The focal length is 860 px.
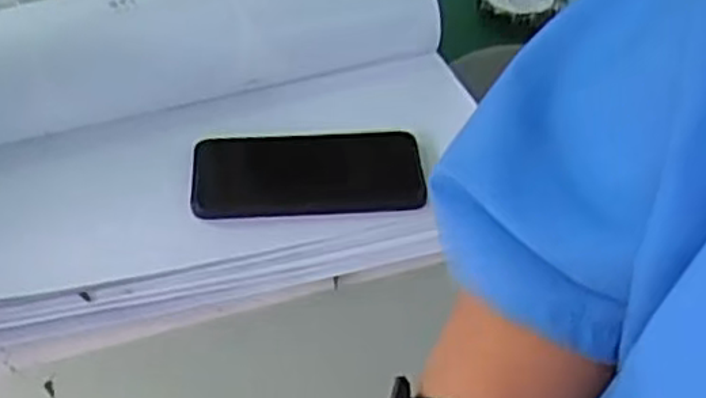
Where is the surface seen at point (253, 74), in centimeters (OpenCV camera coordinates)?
(-8.1, -10.1, 69.0)

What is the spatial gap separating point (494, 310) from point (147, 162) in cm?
35.9

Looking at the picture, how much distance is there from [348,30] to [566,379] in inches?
16.70

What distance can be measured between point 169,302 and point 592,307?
0.28m

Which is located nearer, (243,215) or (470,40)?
(243,215)

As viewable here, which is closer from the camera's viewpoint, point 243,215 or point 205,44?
point 243,215

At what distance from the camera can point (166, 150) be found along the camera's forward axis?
2.136 feet

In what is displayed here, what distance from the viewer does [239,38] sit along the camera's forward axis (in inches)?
27.68

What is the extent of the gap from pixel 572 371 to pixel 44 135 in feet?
1.48

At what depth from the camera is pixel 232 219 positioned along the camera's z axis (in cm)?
59.2

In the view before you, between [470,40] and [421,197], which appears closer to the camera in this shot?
[421,197]

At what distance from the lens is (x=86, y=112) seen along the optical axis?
2.191ft

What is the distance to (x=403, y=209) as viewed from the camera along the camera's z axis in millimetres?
599

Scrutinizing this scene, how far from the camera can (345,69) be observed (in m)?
0.71

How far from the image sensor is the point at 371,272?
56.1 cm

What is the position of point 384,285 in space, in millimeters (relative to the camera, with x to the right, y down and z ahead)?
(20, 56, 559)

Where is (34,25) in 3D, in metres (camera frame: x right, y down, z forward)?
(-0.271, -0.148, 0.714)

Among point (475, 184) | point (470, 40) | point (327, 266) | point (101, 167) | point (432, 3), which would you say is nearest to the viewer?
point (475, 184)

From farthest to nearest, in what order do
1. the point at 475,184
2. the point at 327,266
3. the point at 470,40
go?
the point at 470,40 > the point at 327,266 > the point at 475,184

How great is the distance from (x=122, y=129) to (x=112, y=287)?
0.18 m

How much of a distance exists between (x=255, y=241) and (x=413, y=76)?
22.7 centimetres

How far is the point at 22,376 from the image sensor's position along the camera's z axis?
0.50m

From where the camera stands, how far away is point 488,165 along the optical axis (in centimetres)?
35.3
